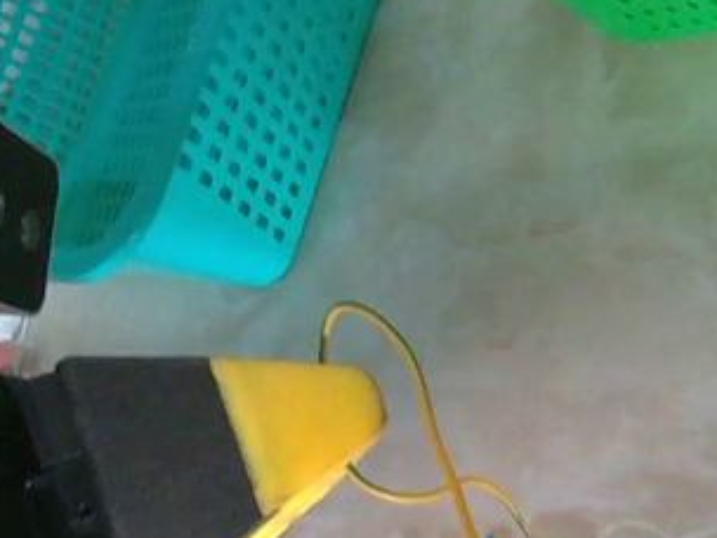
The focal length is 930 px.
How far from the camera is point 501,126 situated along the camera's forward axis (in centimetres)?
37.6

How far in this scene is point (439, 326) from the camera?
356 millimetres

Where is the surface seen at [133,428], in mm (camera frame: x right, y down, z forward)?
(-47, 33, 190)

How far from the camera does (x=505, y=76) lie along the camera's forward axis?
1.262 ft

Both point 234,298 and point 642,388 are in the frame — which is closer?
point 642,388

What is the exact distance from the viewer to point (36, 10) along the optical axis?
1.789ft

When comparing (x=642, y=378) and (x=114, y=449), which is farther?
(x=642, y=378)

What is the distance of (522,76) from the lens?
0.379 m

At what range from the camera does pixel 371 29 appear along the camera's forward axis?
0.448 meters

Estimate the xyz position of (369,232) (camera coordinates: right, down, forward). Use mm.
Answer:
(5, -15, 400)

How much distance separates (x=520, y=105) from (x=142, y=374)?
22.9 cm

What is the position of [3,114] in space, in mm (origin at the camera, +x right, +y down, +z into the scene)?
(-199, -86, 534)

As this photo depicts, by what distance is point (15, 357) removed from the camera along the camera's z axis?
0.533 m

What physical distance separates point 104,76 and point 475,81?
0.265 meters

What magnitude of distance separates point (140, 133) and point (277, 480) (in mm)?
383

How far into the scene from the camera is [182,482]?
0.614 feet

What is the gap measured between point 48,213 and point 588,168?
0.192m

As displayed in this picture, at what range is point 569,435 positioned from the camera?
0.999 ft

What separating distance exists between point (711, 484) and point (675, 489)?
0.011 meters

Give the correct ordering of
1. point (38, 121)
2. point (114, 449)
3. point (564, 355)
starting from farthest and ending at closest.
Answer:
1. point (38, 121)
2. point (564, 355)
3. point (114, 449)

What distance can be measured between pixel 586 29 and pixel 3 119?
0.328 m

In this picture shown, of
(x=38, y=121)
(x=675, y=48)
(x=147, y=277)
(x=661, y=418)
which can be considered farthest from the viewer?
(x=38, y=121)

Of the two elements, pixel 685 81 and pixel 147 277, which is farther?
pixel 147 277
